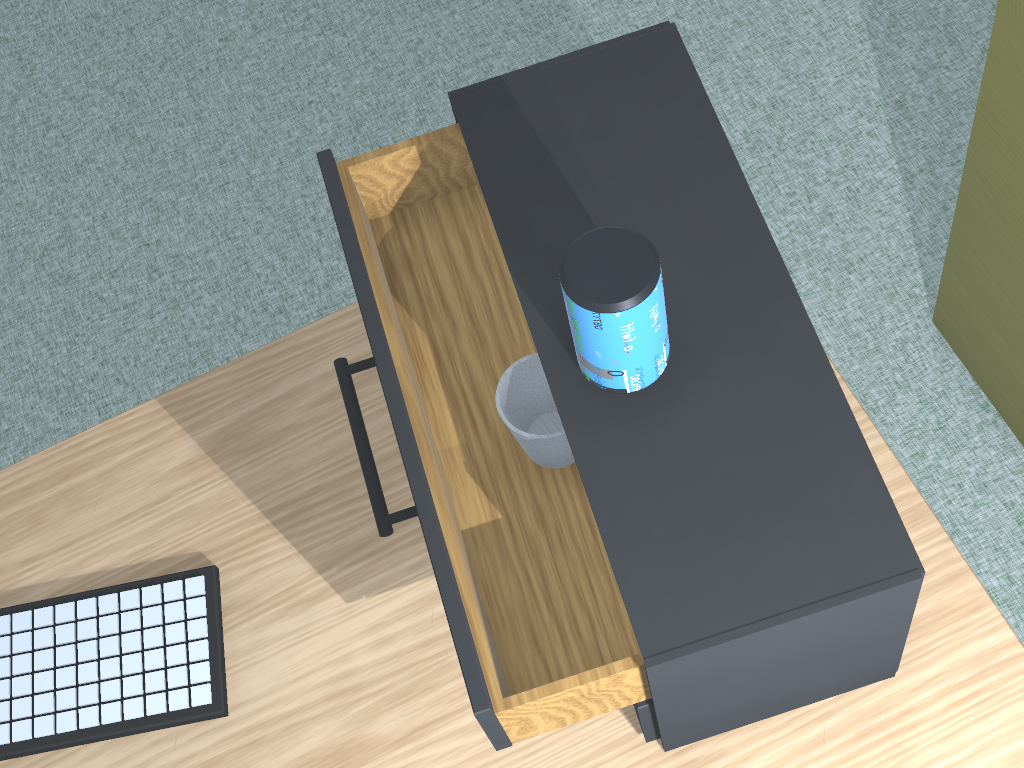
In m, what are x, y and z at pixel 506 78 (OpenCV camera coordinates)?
(-0.004, -0.246, 1.207)

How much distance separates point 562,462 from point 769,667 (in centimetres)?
22.1

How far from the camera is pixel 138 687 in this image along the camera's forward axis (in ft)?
4.041

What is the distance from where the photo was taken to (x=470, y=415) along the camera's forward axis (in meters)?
1.190

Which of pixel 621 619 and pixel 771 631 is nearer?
pixel 771 631

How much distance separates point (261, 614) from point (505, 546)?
0.832 feet

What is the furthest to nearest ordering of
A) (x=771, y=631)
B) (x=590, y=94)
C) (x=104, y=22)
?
(x=104, y=22) > (x=590, y=94) > (x=771, y=631)

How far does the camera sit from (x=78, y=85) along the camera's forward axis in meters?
2.453

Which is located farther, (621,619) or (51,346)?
(51,346)

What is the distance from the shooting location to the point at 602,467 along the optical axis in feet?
3.406

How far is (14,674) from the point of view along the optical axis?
125.4 centimetres

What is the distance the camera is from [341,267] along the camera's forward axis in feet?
7.262

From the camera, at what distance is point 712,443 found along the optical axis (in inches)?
40.72

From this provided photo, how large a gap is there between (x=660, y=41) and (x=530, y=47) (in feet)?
3.879

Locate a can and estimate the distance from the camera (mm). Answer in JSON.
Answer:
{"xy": [616, 308], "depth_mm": 956}

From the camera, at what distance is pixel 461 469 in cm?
116.9

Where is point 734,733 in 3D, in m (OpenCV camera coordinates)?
(0.172, 0.270, 1.162)

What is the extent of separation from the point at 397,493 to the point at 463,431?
141 mm
